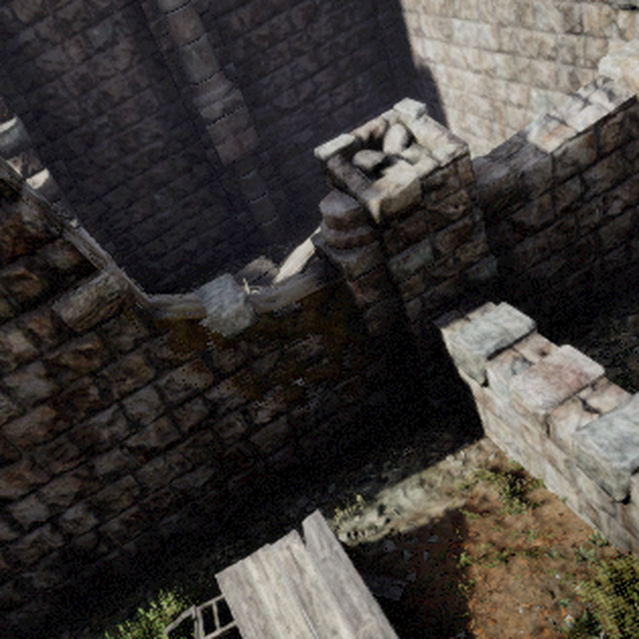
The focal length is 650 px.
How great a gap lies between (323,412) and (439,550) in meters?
2.54

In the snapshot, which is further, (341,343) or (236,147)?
(236,147)

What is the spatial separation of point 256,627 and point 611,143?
7.51m

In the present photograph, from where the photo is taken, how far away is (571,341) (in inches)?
380

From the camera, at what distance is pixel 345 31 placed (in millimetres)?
16642

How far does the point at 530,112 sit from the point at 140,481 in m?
9.96

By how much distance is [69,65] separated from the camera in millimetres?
14821

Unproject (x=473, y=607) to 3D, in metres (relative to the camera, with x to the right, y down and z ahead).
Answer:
(1.66, 3.11, 6.47)

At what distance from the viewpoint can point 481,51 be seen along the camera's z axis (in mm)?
13771

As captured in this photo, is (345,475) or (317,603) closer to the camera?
(317,603)

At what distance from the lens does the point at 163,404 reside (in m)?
7.91

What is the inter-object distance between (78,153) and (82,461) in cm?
958

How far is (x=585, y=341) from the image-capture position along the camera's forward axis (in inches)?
376

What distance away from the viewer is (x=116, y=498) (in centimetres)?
816

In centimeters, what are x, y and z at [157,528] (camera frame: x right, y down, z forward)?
(-222, 289, 859)

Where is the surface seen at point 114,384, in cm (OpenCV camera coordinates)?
(-236, 81, 758)

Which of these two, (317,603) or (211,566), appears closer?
(317,603)

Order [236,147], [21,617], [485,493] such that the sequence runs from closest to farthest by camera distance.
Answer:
[485,493] → [21,617] → [236,147]

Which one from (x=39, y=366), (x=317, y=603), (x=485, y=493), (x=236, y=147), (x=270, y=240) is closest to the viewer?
(x=317, y=603)

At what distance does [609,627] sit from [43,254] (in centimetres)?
661

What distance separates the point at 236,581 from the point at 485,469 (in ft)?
11.3

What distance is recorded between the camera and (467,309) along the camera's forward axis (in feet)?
27.3

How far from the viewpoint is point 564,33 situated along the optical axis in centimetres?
1142
